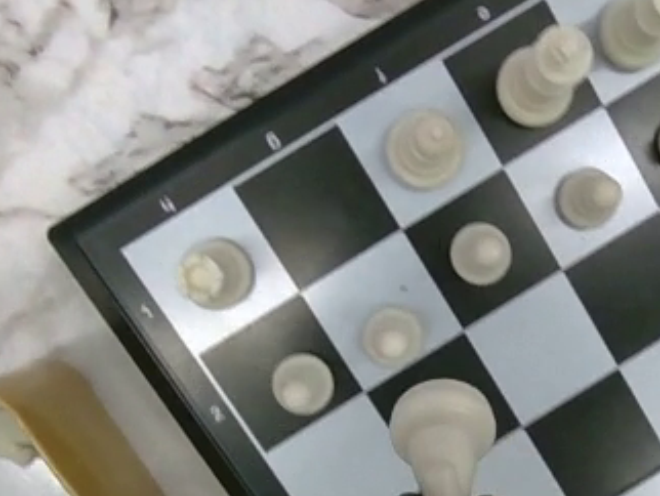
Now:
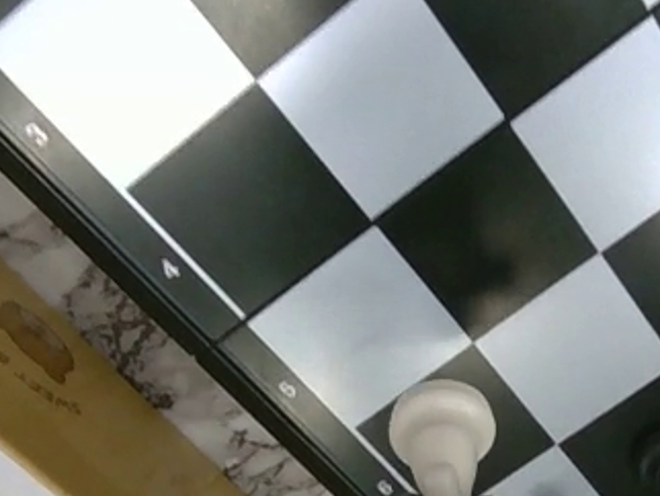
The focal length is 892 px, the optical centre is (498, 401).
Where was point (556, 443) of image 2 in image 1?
out of view
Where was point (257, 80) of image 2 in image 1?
hidden
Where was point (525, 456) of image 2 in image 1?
out of view
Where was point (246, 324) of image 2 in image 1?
out of view
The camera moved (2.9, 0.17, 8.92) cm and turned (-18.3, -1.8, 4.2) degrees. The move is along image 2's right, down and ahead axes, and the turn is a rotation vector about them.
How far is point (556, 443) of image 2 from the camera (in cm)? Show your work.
Same point in image 1: out of view, so can't triangulate
Depth ~ 19.9 cm
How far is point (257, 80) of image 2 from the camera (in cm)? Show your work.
Same point in image 1: hidden, so can't triangulate
Depth ~ 15.6 cm
